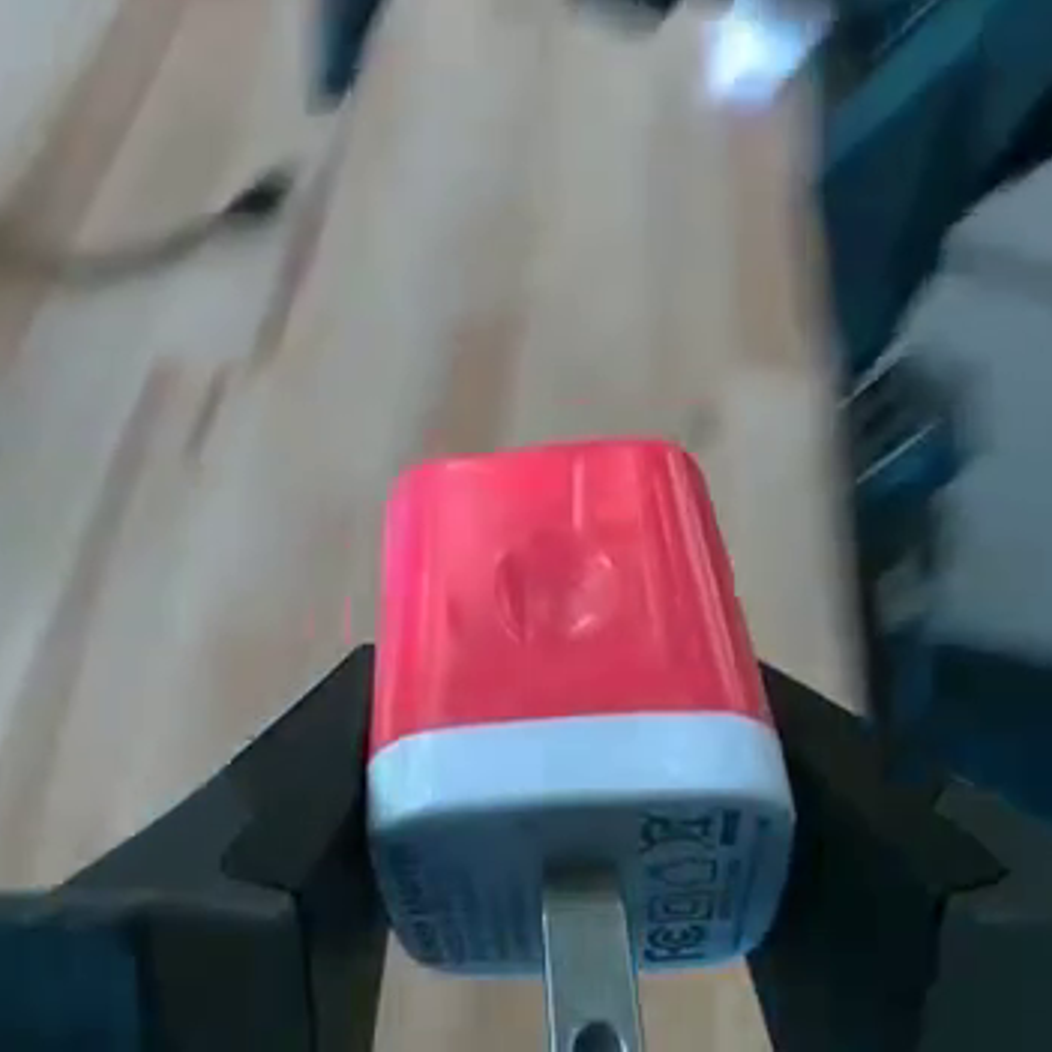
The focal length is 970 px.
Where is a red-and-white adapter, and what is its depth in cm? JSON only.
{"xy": [576, 768], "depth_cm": 7.0}
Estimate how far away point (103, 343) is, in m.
0.360
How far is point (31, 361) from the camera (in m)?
0.349
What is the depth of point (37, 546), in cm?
31.4
